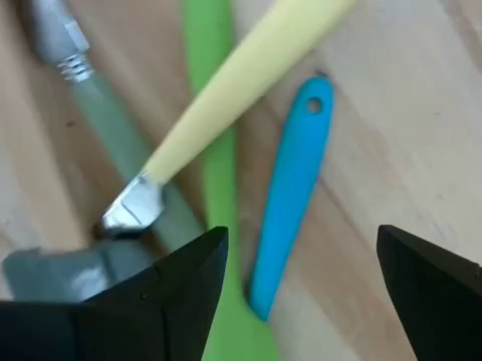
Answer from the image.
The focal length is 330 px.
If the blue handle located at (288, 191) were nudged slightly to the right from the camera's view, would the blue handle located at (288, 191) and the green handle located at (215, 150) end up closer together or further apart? Further apart
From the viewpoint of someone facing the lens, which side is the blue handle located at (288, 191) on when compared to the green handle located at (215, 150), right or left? Left
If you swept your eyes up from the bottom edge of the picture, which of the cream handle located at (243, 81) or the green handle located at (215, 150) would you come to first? The green handle
